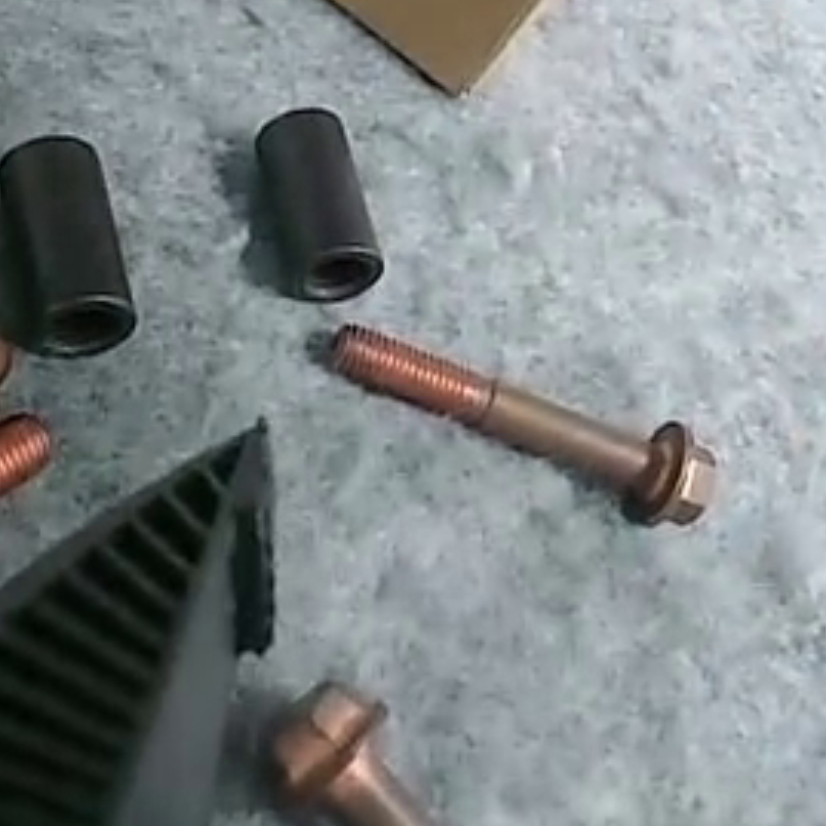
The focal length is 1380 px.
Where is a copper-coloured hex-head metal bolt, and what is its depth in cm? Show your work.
Pixel: (661, 471)
Edges: (345, 377), (715, 489)
Size in pixels = √((715 − 345)² + (489 − 377)²) = 387 px
Actual size ≈ 7.2 cm
Depth = focal length × actual size ÷ size in pixels = 1380 × 7.2 ÷ 387 = 25.7 cm
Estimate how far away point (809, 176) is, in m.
0.363
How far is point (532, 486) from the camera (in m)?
0.254
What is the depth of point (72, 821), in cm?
8.2
